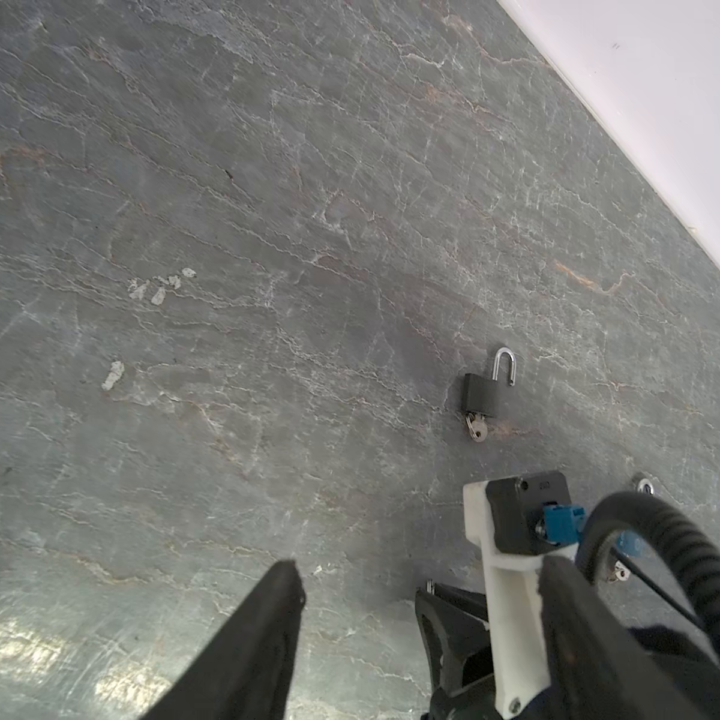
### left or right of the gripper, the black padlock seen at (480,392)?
right

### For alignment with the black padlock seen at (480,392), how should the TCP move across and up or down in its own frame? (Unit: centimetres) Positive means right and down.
5.7, 8.2

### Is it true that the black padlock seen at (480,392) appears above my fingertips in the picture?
yes

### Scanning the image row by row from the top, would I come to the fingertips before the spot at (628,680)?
yes

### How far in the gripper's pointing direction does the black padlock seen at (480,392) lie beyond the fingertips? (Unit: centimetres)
21.4

